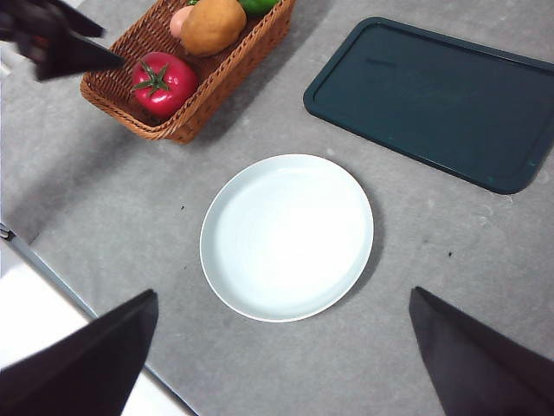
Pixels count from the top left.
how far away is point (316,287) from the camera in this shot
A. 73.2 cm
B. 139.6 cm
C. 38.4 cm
C.

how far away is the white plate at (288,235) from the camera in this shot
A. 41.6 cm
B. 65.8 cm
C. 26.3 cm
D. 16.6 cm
A.

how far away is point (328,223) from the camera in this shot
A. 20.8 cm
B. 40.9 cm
B.

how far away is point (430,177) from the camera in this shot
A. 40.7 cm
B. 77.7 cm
A.

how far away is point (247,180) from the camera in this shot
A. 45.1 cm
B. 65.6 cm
A.

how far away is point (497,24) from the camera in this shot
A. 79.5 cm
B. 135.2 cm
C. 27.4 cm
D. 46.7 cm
D.

